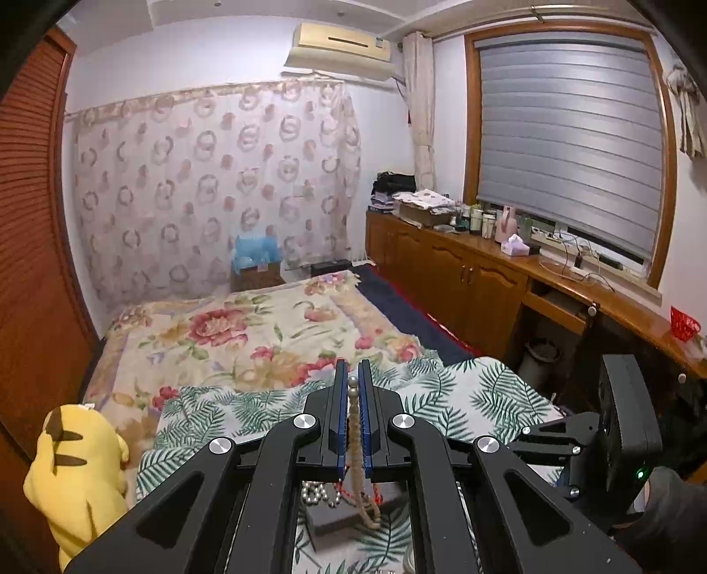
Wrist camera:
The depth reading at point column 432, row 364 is 0.89 m.
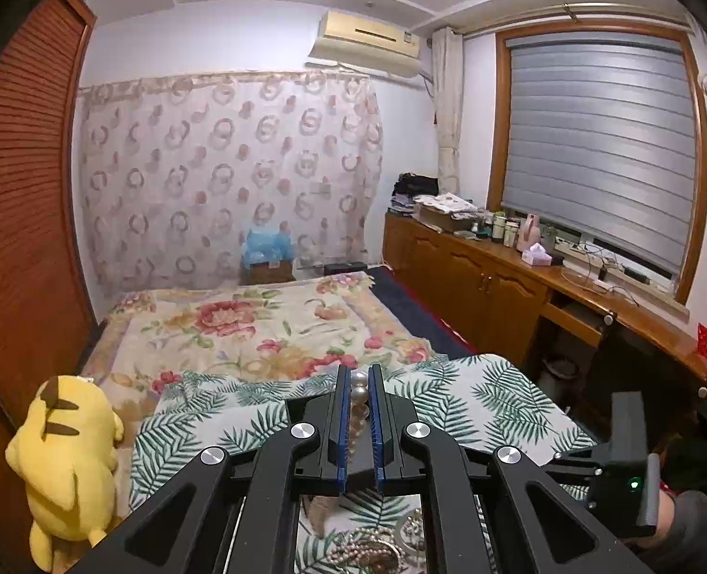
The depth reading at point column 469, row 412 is 0.41 m.
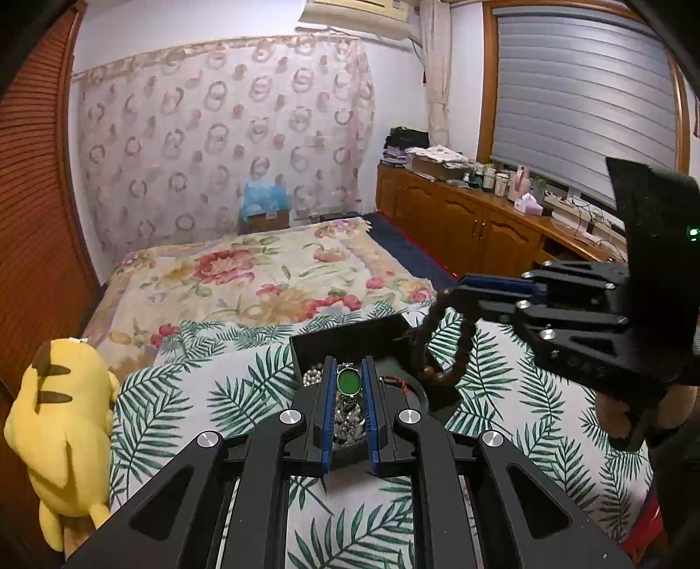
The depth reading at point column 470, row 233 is 1.48 m.
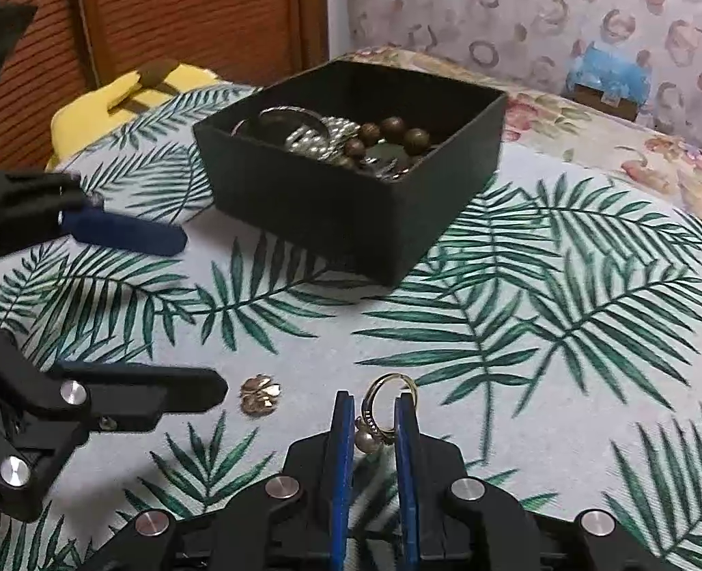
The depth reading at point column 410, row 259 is 0.19 m.
